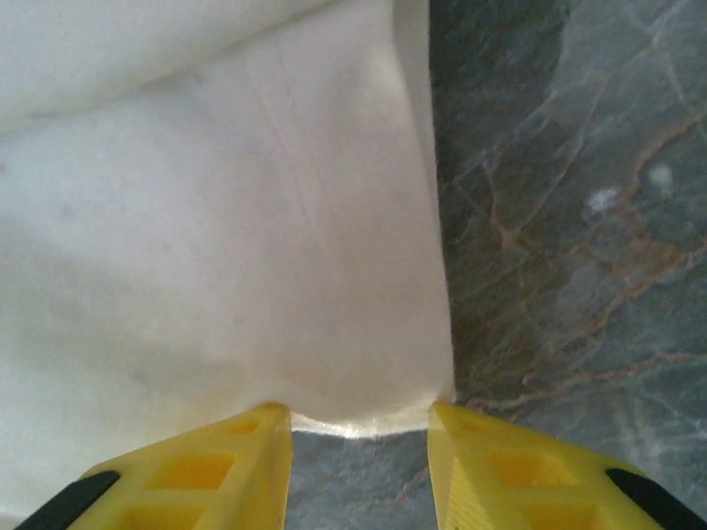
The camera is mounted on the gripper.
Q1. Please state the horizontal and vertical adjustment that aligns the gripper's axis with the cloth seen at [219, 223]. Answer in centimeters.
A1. left by 2.7 centimeters and up by 4.3 centimeters

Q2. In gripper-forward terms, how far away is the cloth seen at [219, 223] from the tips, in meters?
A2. 0.009 meters

